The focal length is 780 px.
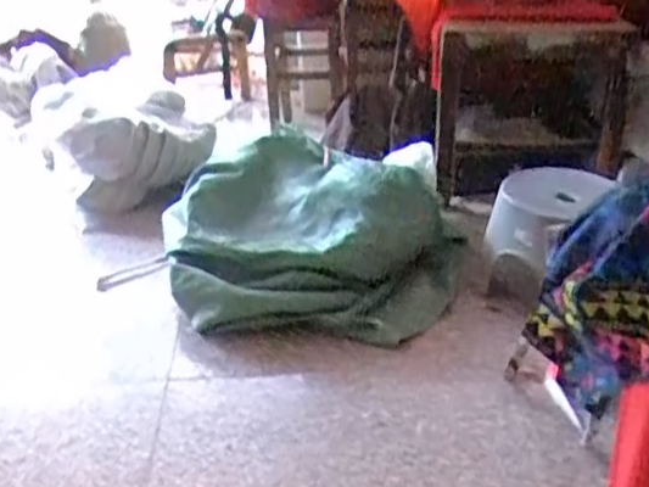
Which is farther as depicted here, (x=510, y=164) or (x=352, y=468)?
(x=510, y=164)

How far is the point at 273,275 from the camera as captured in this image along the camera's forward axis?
4.935 feet

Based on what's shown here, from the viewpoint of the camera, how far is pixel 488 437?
1240mm

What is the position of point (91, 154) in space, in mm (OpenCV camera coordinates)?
(-641, -247, 2140)

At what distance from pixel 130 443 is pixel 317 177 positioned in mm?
798

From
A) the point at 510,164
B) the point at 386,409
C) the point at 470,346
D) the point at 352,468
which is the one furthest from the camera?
the point at 510,164

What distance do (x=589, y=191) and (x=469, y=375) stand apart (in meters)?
0.451

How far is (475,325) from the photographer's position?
1.524m

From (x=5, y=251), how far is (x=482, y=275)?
129.9cm

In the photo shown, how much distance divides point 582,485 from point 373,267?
590 mm

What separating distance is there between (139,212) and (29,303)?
1.220 feet

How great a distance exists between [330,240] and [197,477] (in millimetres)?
611

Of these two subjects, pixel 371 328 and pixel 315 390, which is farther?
pixel 371 328

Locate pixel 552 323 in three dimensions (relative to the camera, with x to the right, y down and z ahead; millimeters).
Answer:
(364, 127, 1251)

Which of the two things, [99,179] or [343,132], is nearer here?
[99,179]

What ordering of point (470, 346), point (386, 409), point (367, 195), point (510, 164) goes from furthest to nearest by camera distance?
1. point (510, 164)
2. point (367, 195)
3. point (470, 346)
4. point (386, 409)

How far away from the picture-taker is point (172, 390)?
1.383 meters

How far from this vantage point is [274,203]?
1660 mm

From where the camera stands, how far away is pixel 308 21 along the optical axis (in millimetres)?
2728

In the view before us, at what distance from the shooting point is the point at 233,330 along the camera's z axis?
1.506 meters

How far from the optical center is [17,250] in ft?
6.852

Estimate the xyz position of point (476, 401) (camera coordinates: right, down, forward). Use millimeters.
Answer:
(256, 266, 1318)

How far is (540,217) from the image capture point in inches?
59.39
